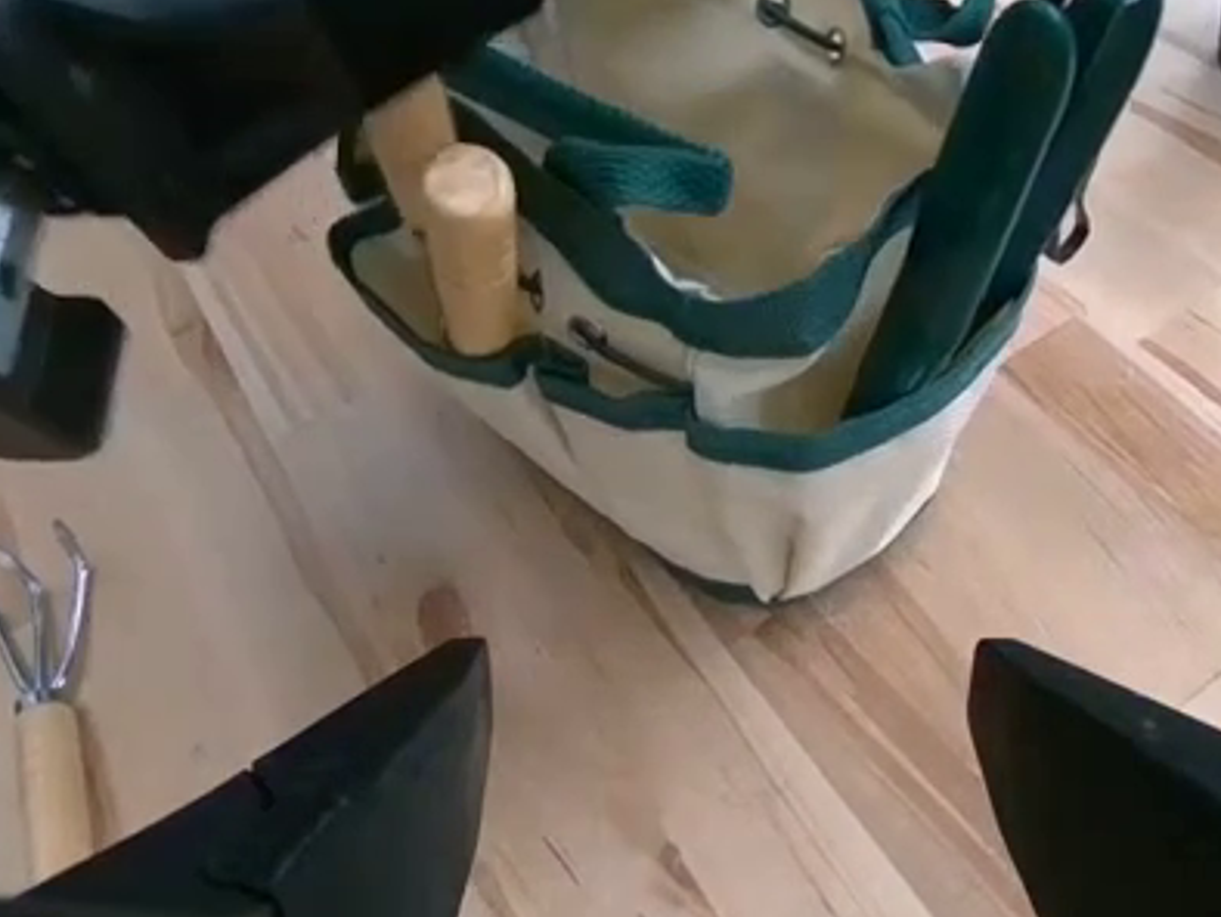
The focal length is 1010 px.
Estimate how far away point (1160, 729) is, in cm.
8.1
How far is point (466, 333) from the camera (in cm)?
22.5
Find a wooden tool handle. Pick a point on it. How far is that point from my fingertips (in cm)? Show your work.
Where the fingertips would meet: at (751, 671), depth ≈ 10.9 cm
Wooden tool handle: at (410, 128), depth ≈ 19.5 cm
Ahead = object depth - fingertip depth = 19.5 - 10.9 = 8.6 cm
Right of the fingertips ≈ -5.8 cm
Down from the fingertips ≈ -9.1 cm
Distance = sqrt(ahead^2 + right^2 + down^2) = sqrt(8.6^2 + (-5.8)^2 + (-9.1)^2) = 13.8 cm
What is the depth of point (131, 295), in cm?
43.0
